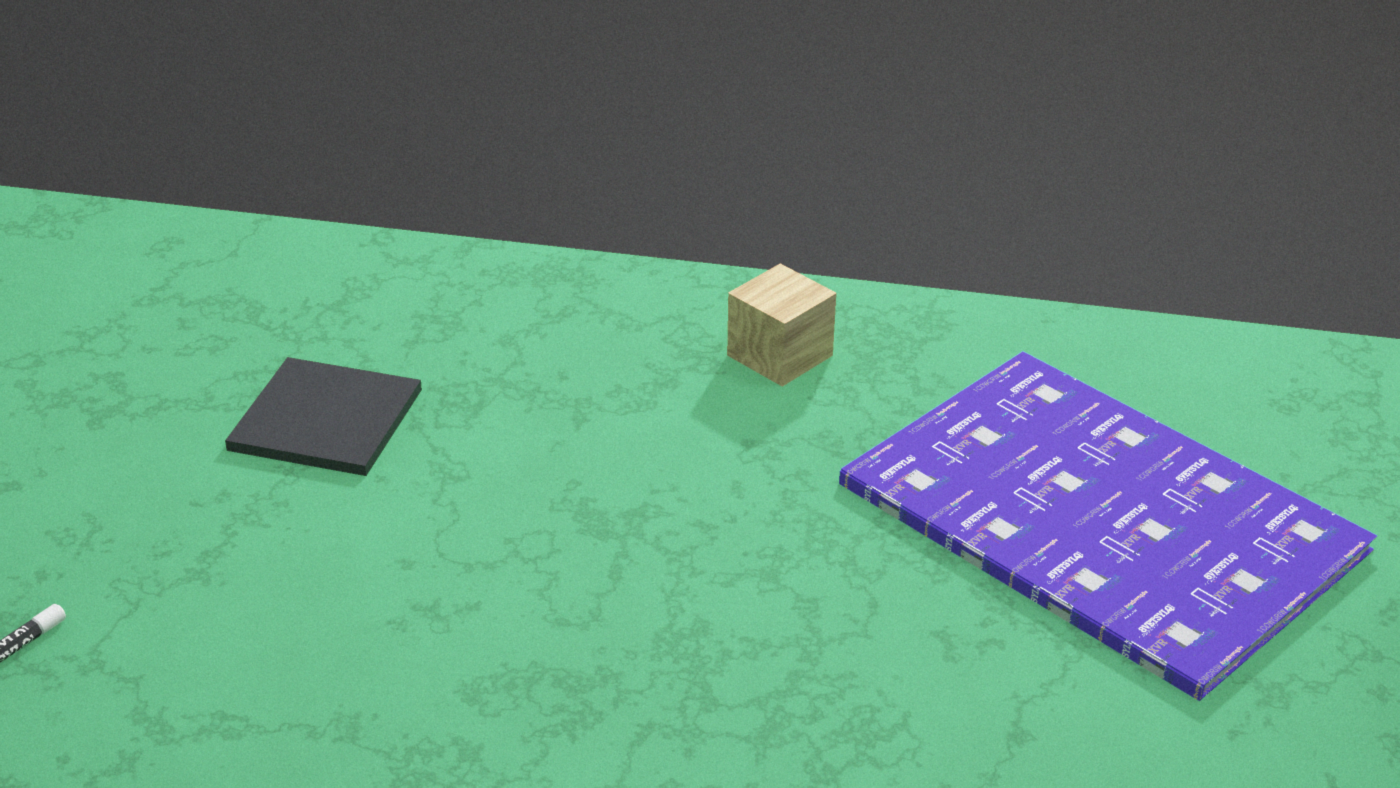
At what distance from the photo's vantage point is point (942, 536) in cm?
100.0

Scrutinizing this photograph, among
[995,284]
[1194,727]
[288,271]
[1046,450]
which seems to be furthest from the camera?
[995,284]

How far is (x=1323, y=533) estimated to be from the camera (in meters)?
1.00

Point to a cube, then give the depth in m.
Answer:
(781, 324), 1.085 m

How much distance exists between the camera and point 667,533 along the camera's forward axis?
1.01 metres

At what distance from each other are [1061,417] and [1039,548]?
106 mm

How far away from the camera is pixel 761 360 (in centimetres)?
111.0

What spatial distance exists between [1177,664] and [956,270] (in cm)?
149.5

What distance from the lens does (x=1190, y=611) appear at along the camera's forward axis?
37.55 inches

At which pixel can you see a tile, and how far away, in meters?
(324, 416), 1.071 meters

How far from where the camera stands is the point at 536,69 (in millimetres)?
2782

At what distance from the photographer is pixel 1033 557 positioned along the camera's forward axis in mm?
983

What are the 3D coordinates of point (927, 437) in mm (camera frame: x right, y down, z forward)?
(114, 22, 1057)

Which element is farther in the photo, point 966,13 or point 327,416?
point 966,13

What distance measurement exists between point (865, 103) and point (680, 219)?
1.227ft

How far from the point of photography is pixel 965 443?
105.3 cm

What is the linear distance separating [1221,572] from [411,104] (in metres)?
1.89

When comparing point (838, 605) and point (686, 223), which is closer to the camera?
point (838, 605)

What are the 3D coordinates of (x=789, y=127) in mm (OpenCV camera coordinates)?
(113, -338, 2662)
